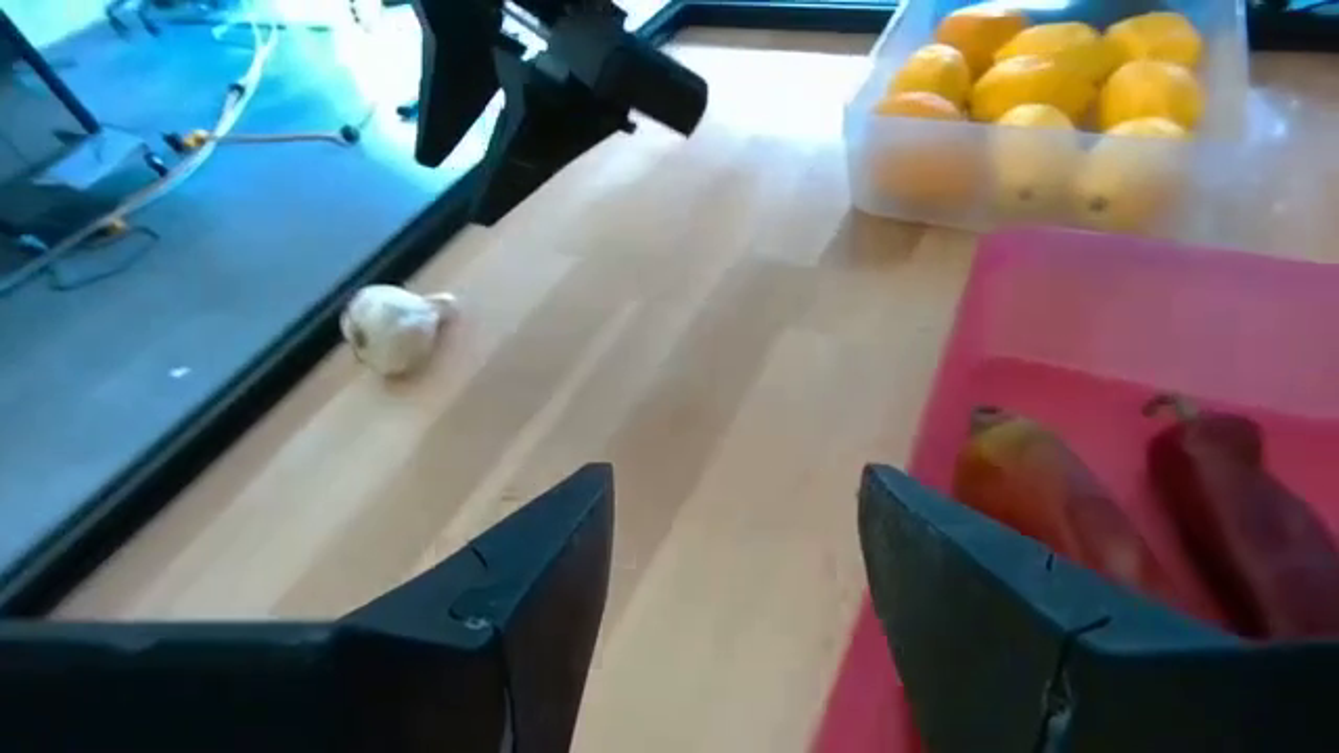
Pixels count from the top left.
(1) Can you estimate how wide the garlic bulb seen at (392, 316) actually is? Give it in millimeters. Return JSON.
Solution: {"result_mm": 48}
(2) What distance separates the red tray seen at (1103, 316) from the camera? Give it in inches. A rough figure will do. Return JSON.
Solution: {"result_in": 11}
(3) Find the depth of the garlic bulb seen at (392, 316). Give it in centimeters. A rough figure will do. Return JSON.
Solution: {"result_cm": 35}
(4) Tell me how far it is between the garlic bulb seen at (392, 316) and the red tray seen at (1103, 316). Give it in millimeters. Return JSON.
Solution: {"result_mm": 336}
